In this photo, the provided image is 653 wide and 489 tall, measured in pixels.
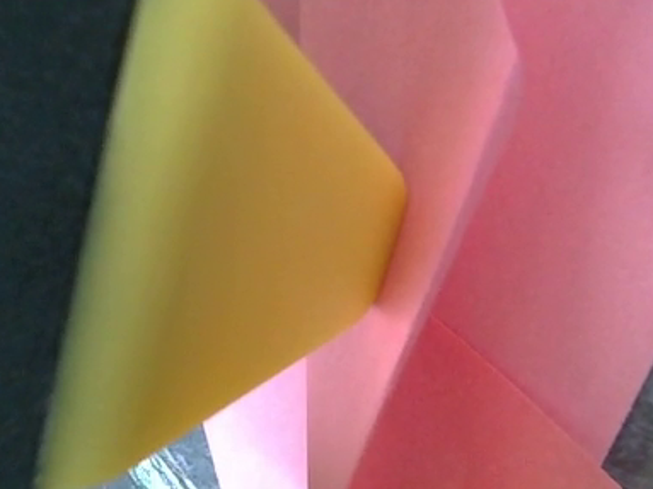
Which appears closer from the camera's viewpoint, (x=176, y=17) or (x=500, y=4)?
(x=176, y=17)

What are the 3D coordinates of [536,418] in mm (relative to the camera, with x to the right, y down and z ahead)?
(26, 22, 83)

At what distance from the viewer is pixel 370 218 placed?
0.207 ft

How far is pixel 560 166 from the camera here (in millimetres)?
82

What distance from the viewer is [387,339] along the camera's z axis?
79mm

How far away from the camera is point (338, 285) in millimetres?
61

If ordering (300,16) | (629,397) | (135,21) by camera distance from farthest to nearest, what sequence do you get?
(300,16) > (629,397) > (135,21)

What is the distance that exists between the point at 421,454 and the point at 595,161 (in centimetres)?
4.5

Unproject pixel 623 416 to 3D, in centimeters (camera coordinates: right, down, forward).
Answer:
(3.5, 2.0, 7.8)

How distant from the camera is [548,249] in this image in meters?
0.08

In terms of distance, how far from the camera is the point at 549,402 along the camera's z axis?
8.3cm

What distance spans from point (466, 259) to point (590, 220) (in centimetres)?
1.6

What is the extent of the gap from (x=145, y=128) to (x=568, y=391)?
0.06m

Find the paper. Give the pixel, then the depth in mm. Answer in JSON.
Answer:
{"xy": [602, 135], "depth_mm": 79}

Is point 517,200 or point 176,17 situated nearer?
point 176,17

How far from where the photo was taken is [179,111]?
0.04 m

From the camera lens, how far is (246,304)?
48 millimetres
